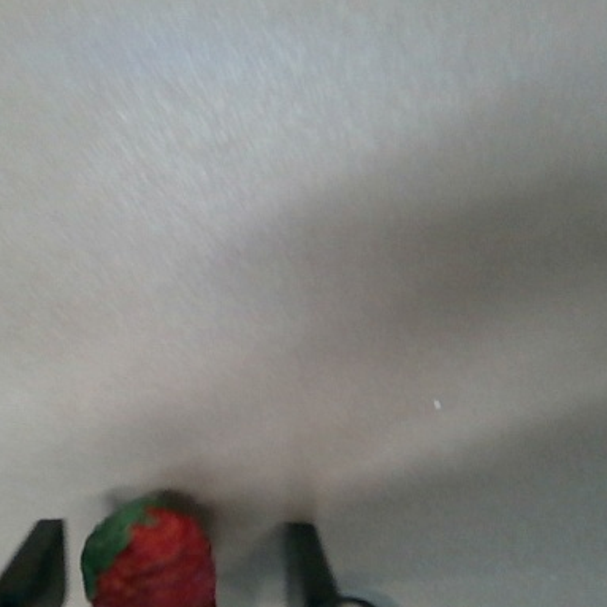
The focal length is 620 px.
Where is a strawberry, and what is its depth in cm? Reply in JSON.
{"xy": [146, 557], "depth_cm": 14.5}
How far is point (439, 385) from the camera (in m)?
0.141
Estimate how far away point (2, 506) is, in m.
0.189
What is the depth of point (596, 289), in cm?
12.7
